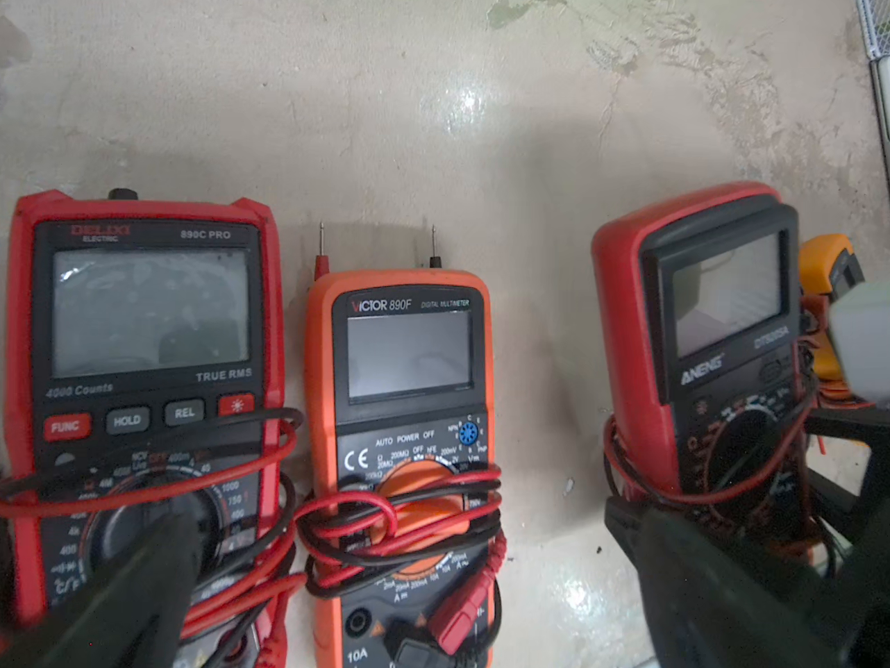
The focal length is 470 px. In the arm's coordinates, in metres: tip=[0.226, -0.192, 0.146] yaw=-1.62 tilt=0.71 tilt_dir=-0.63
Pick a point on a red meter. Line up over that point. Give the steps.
Red meter: pixel (142, 314)
Where the gripper would land: (322, 443)
Error right in the picture ≈ -0.059 m
Error up in the picture ≈ 0.044 m
Picture right, in the arm's axes = (cos(yaw), sin(yaw)) = (cos(-1.62), sin(-1.62)) = (-0.049, -0.999)
Picture up, in the arm's axes = (-sin(yaw), cos(yaw)) = (0.999, -0.049)
Move = error right × picture right + error up × picture up = -0.059 × (-0.049, -0.999) + 0.044 × (0.999, -0.049) = (0.047, 0.057) m
New position = tip + move = (0.226, -0.192) + (0.047, 0.057) = (0.273, -0.135) m
Distance to move = √(0.047² + 0.057²) = 0.074 m
Lined up already (within 0.02 m)? 0.074 ≥ 0.02, so no
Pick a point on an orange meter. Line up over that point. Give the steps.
Orange meter: pixel (402, 372)
Where the gripper would land: (322, 443)
Error right in the picture ≈ 0.031 m
Error up in the picture ≈ 0.024 m
Picture right, in the arm's axes = (cos(yaw), sin(yaw)) = (cos(-1.62), sin(-1.62)) = (-0.049, -0.999)
Picture up, in the arm's axes = (-sin(yaw), cos(yaw)) = (0.999, -0.049)
Move = error right × picture right + error up × picture up = 0.031 × (-0.049, -0.999) + 0.024 × (0.999, -0.049) = (0.022, -0.032) m
New position = tip + move = (0.226, -0.192) + (0.022, -0.032) = (0.248, -0.224) m
Distance to move = √(0.022² + (-0.032)²) = 0.039 m
Lined up already (within 0.02 m)? 0.039 ≥ 0.02, so no
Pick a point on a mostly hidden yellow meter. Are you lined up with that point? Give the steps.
Mostly hidden yellow meter: pixel (825, 257)
Where the gripper would land: (322, 443)
Error right in the picture ≈ 0.351 m
Error up in the picture ≈ 0.083 m
Picture right, in the arm's axes = (cos(yaw), sin(yaw)) = (cos(-1.62), sin(-1.62)) = (-0.049, -0.999)
Picture up, in the arm's axes = (-sin(yaw), cos(yaw)) = (0.999, -0.049)
Move = error right × picture right + error up × picture up = 0.351 × (-0.049, -0.999) + 0.083 × (0.999, -0.049) = (0.066, -0.355) m
New position = tip + move = (0.226, -0.192) + (0.066, -0.355) = (0.292, -0.547) m
Distance to move = √(0.066² + (-0.355)²) = 0.361 m
Lined up (within 0.02 m)? 0.361 ≥ 0.02, so no
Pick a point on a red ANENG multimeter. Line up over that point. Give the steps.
Red ANENG multimeter: pixel (713, 330)
Where the gripper would land: (322, 443)
Error right in the picture ≈ 0.143 m
Error up in the picture ≈ 0.037 m
Picture right, in the arm's axes = (cos(yaw), sin(yaw)) = (cos(-1.62), sin(-1.62)) = (-0.049, -0.999)
Picture up, in the arm's axes = (-sin(yaw), cos(yaw)) = (0.999, -0.049)
Move = error right × picture right + error up × picture up = 0.143 × (-0.049, -0.999) + 0.037 × (0.999, -0.049) = (0.030, -0.145) m
New position = tip + move = (0.226, -0.192) + (0.030, -0.145) = (0.256, -0.337) m
Distance to move = √(0.030² + (-0.145)²) = 0.148 m
Lined up already (within 0.02 m)? 0.148 ≥ 0.02, so no
